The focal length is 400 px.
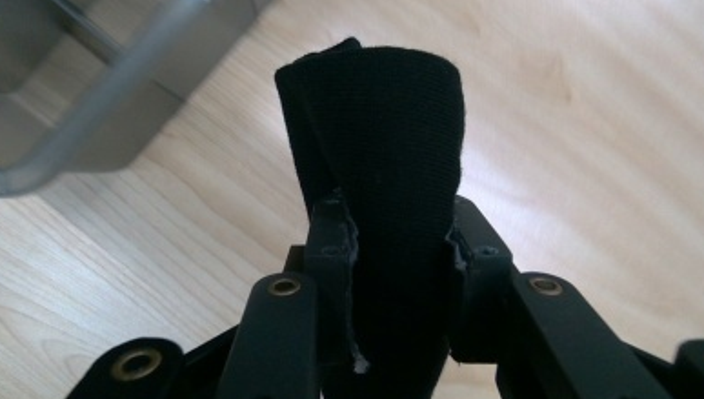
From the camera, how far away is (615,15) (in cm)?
22.9

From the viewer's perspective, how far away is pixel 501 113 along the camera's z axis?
8.87 inches

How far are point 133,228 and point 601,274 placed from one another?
0.268 metres

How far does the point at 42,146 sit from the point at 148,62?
44mm

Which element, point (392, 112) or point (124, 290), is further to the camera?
point (124, 290)

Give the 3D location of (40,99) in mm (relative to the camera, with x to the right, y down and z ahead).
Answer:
(-162, -52, 208)

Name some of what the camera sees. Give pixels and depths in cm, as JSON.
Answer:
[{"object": "black cloth", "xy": [384, 168], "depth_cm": 8.3}]

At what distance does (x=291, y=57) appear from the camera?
217 mm

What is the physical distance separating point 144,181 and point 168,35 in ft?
0.331

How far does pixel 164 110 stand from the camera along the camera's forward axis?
196 millimetres

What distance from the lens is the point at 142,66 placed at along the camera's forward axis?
13.7 cm

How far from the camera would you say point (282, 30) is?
0.711 feet

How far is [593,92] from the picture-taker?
22.9 centimetres

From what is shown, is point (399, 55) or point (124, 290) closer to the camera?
point (399, 55)

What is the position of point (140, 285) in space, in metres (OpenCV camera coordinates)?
(-0.113, 0.046, 0.214)

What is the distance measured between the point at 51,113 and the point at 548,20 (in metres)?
0.277

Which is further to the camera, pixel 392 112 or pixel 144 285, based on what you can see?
pixel 144 285

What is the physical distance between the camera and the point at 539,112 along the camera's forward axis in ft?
0.744
